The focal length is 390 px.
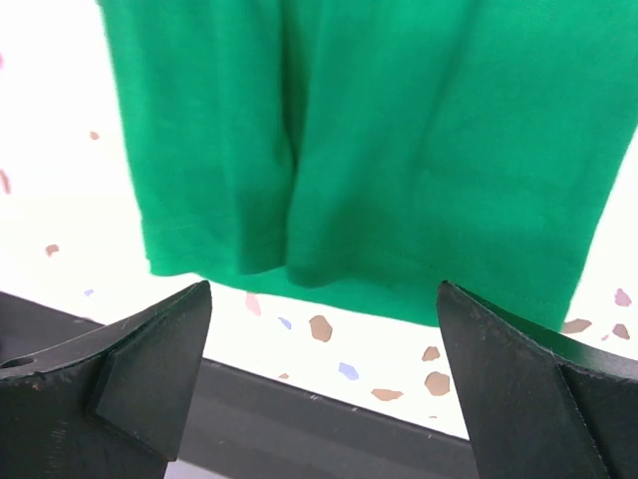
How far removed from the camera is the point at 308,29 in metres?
0.149

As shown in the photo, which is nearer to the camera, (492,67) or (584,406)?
(584,406)

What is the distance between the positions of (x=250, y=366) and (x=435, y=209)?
0.496 ft

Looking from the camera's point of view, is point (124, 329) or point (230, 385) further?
point (230, 385)

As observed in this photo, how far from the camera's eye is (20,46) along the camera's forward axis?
0.608ft

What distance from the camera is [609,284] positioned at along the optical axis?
6.51 inches

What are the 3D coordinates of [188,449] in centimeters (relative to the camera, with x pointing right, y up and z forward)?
(-10.7, -15.8, 30.1)

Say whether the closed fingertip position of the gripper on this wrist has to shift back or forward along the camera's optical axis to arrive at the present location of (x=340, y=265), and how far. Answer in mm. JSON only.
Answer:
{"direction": "forward", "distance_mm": 36}

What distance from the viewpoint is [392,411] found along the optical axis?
9.07 inches

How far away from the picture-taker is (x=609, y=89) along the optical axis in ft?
0.442

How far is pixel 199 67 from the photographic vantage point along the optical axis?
0.534ft

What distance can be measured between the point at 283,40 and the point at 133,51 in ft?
0.216

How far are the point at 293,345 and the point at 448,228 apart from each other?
0.113 m

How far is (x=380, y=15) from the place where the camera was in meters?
0.138

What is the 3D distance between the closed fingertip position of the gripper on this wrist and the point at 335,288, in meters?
0.049

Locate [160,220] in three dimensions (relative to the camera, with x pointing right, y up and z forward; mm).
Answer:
(-83, 13, 195)

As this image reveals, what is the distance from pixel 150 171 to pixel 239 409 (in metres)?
0.167

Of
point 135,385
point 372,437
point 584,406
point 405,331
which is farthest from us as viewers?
point 372,437

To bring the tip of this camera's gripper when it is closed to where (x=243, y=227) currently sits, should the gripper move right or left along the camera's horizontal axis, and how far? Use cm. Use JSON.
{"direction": "left", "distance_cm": 3.5}

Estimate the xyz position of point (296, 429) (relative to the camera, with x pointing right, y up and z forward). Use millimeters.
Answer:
(-20, -121, 257)

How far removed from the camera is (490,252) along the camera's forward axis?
0.171 meters

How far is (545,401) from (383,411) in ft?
0.560

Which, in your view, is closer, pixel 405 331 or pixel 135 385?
pixel 135 385

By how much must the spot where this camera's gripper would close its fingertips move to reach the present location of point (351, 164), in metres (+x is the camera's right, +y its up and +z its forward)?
(0.012, 0.052, 0.014)

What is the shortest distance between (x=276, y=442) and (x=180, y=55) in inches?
9.48

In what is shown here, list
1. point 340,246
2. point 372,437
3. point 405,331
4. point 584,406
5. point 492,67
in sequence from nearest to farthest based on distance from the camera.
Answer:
point 584,406, point 492,67, point 340,246, point 405,331, point 372,437

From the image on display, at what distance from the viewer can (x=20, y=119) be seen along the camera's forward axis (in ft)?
0.670
